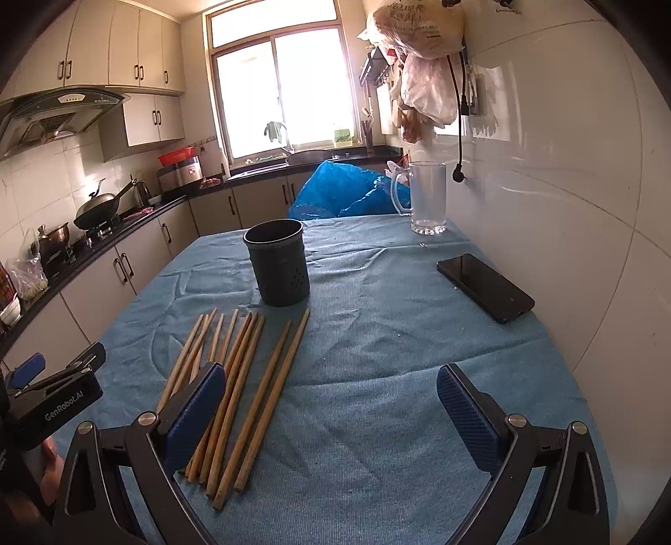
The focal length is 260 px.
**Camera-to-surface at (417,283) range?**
36 centimetres.

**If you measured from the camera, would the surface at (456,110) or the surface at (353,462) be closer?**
The surface at (353,462).

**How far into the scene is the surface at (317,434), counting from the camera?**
19 centimetres.

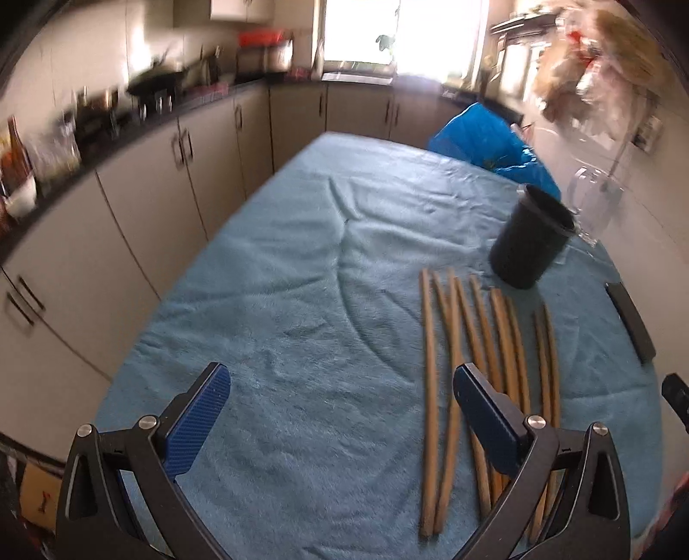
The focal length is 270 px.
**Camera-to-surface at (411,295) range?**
24 centimetres.

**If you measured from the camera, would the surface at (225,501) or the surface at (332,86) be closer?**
The surface at (225,501).

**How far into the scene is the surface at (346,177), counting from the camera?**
39 centimetres.

